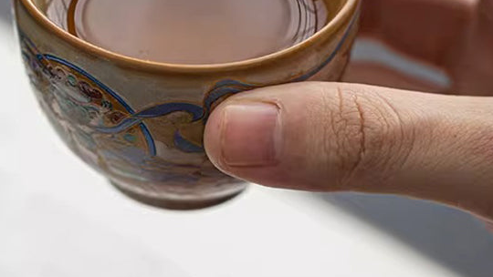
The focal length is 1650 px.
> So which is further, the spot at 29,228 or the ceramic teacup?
the spot at 29,228
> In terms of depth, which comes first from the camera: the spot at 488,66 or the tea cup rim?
the tea cup rim
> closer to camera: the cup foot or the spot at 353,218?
the cup foot
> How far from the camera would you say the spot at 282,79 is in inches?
12.2 inches
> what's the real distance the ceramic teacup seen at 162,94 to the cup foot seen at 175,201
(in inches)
2.2 inches
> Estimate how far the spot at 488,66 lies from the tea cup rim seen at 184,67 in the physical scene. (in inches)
5.8 inches
